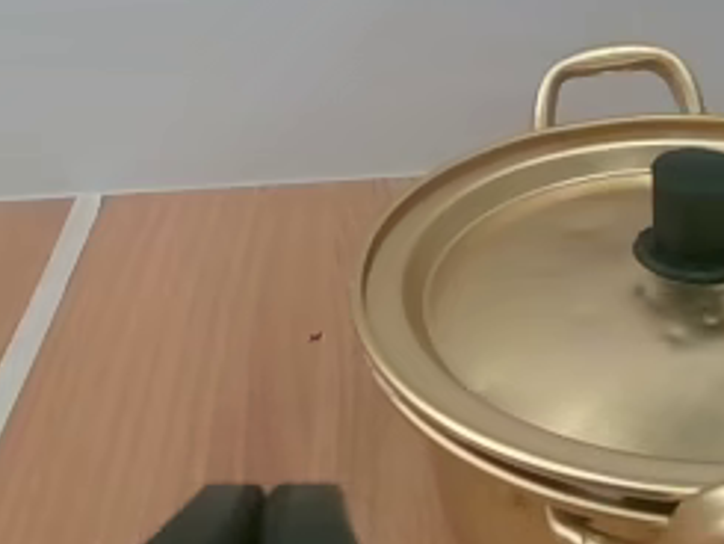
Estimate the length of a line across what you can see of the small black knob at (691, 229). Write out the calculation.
True size: about 3.2 cm
Opposite edges: (691, 149), (691, 282)
Apparent size = 282 - 149 = 133 px
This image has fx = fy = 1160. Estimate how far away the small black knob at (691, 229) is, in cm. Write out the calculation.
Depth = focal length * true size / apparent size = 1160 * 3.2 / 133 = 27.9 cm
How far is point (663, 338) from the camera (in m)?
0.257
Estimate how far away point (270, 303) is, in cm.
42.0
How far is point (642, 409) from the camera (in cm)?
24.2
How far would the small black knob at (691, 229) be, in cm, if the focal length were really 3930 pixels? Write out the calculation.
Depth = focal length * true size / apparent size = 3930 * 3.2 / 133 = 94.6 cm
